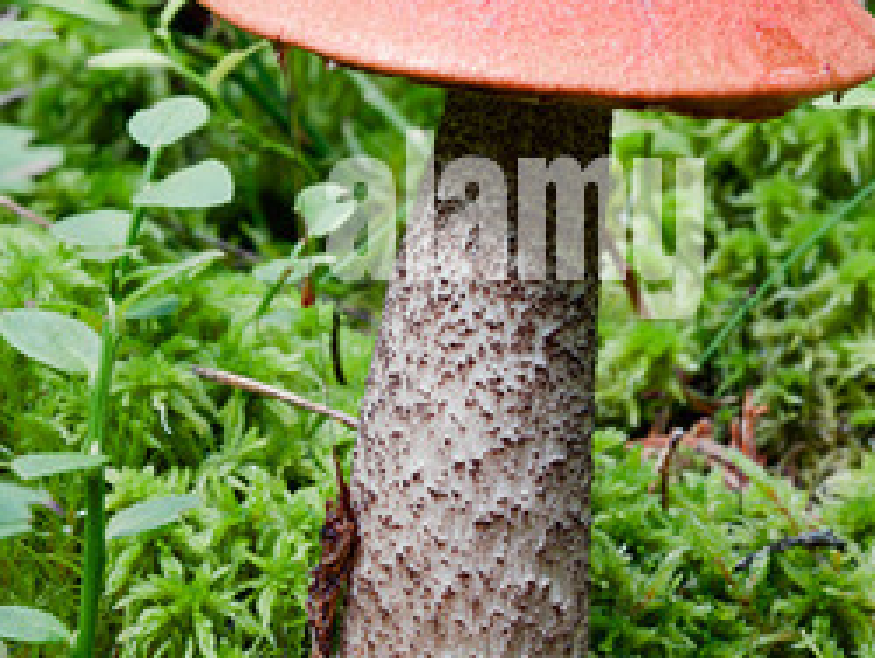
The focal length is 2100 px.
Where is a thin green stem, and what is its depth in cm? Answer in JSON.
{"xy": [89, 575], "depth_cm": 30.9}
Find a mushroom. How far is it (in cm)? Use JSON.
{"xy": [463, 285], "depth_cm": 35.1}
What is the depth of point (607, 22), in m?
0.304
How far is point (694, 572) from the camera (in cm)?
42.8
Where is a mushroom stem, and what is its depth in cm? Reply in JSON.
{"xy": [477, 449], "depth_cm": 35.1}
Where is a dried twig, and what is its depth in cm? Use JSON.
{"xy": [271, 393], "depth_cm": 41.5}
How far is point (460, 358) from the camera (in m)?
0.351
